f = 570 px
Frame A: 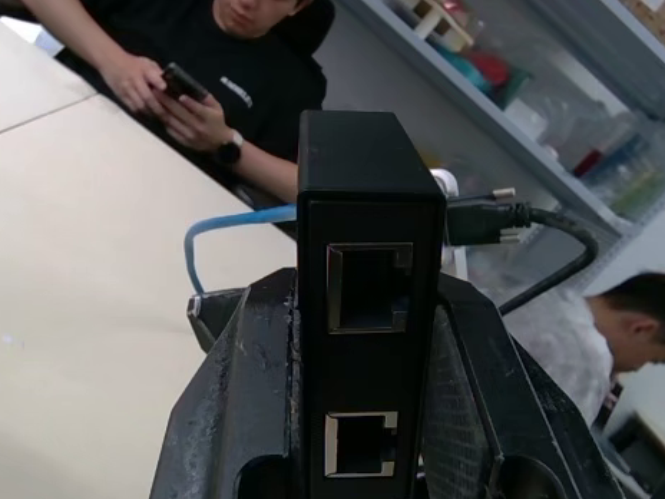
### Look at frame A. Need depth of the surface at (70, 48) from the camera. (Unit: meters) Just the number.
0.866

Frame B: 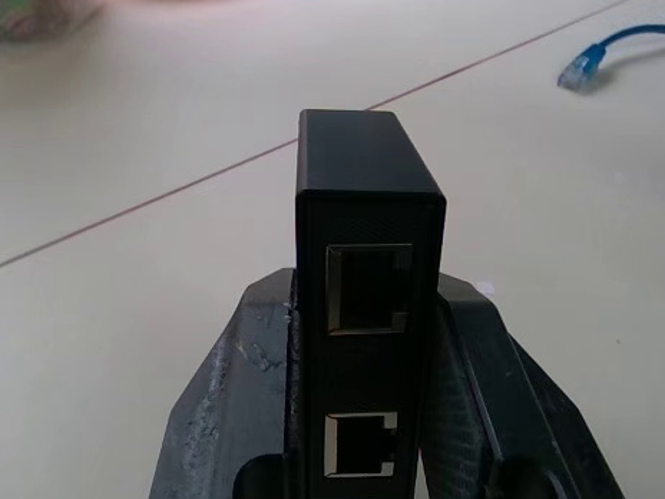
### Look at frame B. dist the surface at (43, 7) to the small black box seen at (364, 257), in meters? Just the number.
0.280

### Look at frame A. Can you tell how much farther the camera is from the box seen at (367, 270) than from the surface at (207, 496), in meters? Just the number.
0.024

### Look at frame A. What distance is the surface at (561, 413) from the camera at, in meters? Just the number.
0.067

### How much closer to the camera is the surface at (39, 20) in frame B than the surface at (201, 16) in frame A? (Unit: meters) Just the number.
0.748

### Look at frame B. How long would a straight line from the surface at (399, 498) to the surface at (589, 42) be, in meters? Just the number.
0.312

